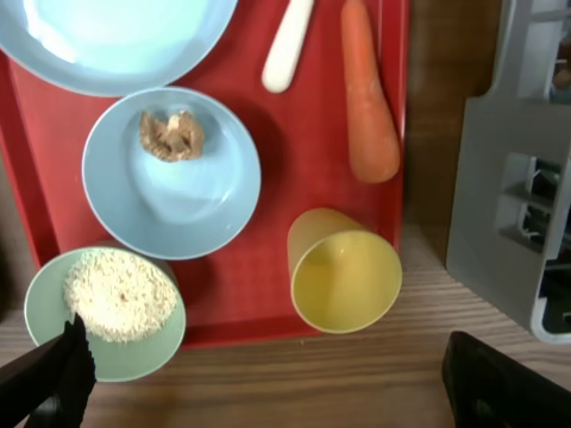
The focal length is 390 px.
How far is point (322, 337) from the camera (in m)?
0.373
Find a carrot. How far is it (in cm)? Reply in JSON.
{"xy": [375, 144], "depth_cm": 27.9}
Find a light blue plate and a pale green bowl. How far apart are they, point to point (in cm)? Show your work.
Light blue plate: pixel (174, 208), depth ≈ 30.9 cm
Pale green bowl: pixel (129, 360), depth ≈ 31.6 cm
Difference in the image plane ≈ 13.1 cm
Depth difference = 31.6 − 30.9 = 0.7 cm
Straight-line distance = √(difference in the image plane² + depth difference²) = √(13.1² + 0.7²) = 13.1 cm
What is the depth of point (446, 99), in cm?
30.7
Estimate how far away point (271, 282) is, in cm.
34.5
